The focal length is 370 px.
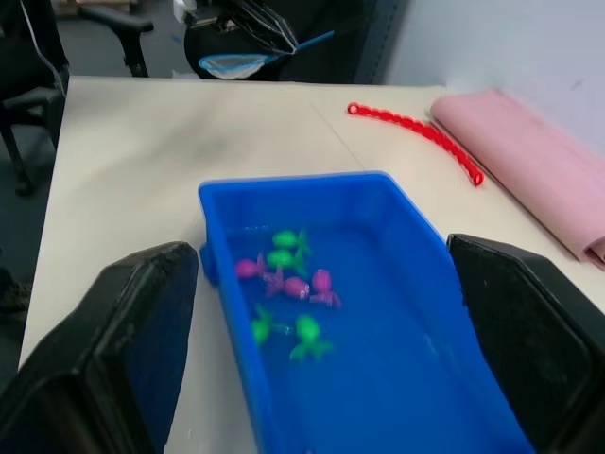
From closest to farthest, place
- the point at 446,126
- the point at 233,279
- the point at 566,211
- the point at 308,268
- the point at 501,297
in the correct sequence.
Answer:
the point at 501,297 → the point at 233,279 → the point at 308,268 → the point at 566,211 → the point at 446,126

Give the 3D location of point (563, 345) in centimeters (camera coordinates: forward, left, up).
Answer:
(5.9, -4.2, -2.0)

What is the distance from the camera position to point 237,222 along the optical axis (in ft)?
1.130

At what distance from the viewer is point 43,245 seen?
341 mm

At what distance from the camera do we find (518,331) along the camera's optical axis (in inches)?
2.74

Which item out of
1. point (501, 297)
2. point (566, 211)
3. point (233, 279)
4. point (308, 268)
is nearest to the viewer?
point (501, 297)

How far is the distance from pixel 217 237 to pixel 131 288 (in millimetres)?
205

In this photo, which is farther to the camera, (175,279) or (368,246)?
(368,246)

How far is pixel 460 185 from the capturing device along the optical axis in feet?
1.804

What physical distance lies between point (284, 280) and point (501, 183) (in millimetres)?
431

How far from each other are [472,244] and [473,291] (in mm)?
11

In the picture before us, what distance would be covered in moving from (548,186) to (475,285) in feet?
1.764

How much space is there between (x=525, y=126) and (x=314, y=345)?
1.856ft

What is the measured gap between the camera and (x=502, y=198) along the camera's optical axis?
541 mm

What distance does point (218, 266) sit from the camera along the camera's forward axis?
0.826ft

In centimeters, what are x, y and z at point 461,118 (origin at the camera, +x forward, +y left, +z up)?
(66.9, -28.8, 18.9)

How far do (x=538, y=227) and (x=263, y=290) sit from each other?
0.405 m

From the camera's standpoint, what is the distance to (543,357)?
6.4 cm

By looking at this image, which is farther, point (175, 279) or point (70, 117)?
point (70, 117)

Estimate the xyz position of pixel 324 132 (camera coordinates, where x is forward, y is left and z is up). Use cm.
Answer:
(59.7, -3.4, 14.5)

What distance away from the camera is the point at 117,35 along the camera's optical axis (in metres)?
0.892

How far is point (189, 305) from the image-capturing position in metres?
0.091

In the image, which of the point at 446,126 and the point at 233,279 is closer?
the point at 233,279
